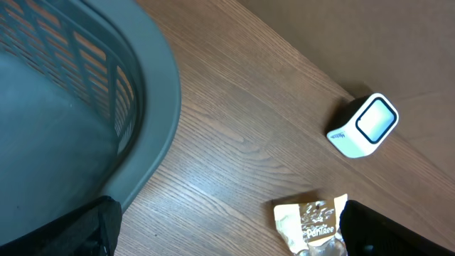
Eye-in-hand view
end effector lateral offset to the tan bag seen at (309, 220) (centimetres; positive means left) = -15
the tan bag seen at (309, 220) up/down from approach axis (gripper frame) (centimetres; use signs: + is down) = 26
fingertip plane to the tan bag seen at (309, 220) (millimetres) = 233
